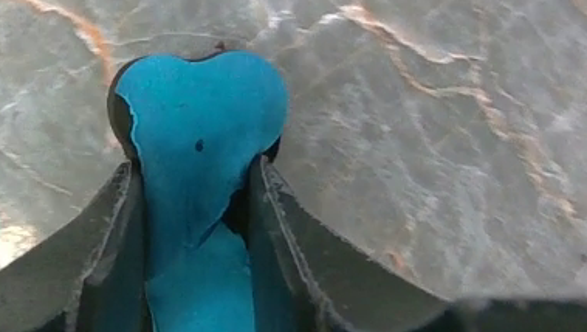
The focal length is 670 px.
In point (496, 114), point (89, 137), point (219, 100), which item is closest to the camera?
point (219, 100)

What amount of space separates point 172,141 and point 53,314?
0.225 ft

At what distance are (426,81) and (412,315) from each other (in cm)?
11.5

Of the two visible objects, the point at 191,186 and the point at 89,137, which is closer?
the point at 191,186

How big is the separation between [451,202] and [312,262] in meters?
0.10

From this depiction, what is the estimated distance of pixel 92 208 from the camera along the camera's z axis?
0.369 feet

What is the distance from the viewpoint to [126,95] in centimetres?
13.1

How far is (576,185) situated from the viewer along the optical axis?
200mm

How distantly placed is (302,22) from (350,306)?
103 millimetres

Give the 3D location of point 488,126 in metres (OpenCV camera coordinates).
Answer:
(0.052, -0.011, 0.188)

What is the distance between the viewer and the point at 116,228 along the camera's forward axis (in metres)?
0.10

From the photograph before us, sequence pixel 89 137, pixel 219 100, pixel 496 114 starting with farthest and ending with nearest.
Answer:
pixel 496 114, pixel 89 137, pixel 219 100

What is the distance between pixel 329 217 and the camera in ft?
0.59

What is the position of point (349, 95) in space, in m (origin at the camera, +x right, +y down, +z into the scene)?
(0.014, -0.018, 0.175)

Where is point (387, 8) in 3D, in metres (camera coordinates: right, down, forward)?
(0.024, -0.040, 0.172)

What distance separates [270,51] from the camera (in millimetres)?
166

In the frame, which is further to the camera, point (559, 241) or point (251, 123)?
point (559, 241)

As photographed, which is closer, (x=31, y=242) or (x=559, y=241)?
(x=31, y=242)

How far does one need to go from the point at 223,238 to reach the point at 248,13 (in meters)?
0.06

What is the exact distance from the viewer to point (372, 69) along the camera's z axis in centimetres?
17.5

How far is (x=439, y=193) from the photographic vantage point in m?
0.19

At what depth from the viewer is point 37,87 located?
0.15 meters

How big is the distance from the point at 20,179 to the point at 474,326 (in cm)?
14.1
